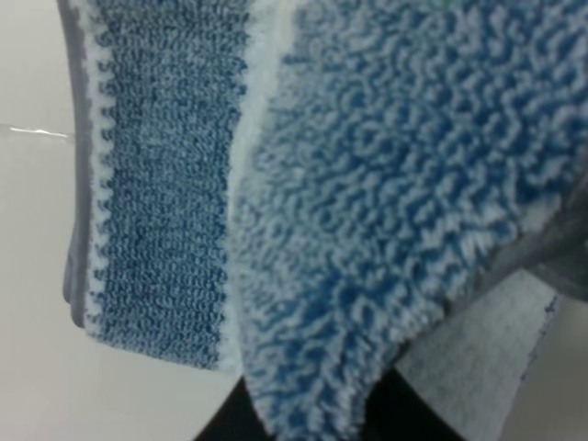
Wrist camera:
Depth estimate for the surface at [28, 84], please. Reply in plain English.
The camera is separated from the surface at [28, 84] by 0.219 metres.
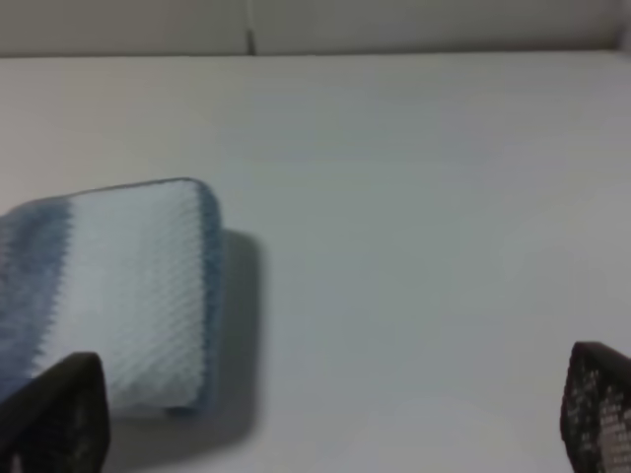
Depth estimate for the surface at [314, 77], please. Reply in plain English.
The camera is separated from the surface at [314, 77] by 0.642 metres.
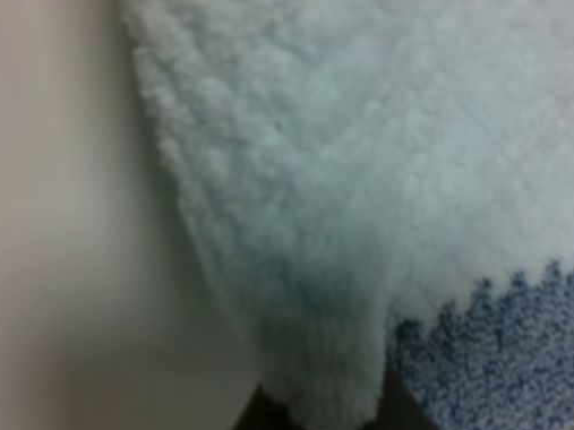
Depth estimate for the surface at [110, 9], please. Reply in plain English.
The camera is separated from the surface at [110, 9] by 0.137 metres.
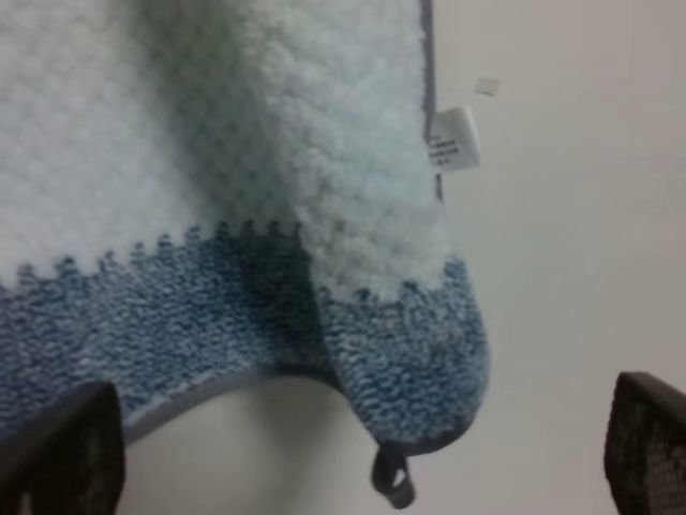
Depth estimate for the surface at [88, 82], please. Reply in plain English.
The camera is separated from the surface at [88, 82] by 0.162 metres.
